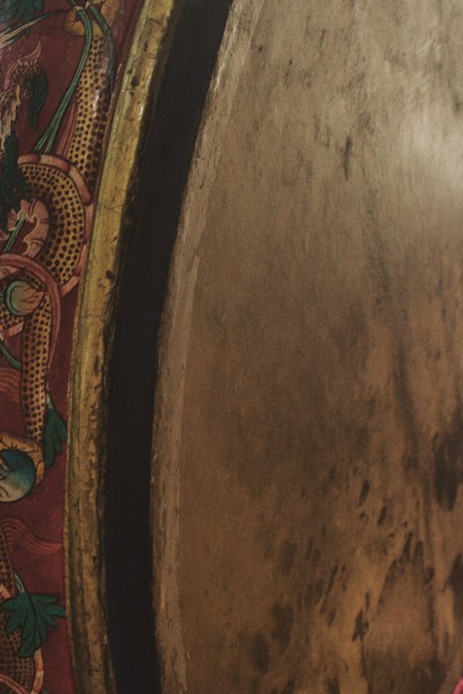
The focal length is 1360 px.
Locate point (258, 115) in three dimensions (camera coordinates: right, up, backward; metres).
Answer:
(0.02, 0.13, -0.76)

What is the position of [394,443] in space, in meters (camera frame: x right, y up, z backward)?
(0.12, -0.07, -1.02)

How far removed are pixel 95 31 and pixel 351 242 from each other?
272 mm

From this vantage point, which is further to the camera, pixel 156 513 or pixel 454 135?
pixel 454 135

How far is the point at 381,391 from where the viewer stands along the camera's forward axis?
0.99 meters

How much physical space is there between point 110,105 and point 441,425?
0.53m

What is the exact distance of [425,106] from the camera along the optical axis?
40.0 inches

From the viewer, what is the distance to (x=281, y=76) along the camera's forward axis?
78 centimetres

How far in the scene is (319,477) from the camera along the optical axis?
91 centimetres

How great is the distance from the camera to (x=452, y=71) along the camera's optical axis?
3.52 ft

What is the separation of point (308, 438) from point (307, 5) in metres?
0.28

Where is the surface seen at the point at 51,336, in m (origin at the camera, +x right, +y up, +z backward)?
(-0.09, 0.01, -0.71)

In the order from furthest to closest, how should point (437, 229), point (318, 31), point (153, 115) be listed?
point (437, 229) > point (318, 31) > point (153, 115)

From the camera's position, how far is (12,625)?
2.50ft

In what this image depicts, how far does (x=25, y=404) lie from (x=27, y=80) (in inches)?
6.8

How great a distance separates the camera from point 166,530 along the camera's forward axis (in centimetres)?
73

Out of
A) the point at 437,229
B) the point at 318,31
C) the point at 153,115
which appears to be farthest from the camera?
the point at 437,229

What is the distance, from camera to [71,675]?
2.47 ft

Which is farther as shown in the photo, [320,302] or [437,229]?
[437,229]

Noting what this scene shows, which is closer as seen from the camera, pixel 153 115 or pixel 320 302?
pixel 153 115

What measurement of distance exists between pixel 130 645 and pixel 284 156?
0.96 feet

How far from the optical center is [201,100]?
69 cm

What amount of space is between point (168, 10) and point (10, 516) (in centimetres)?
28
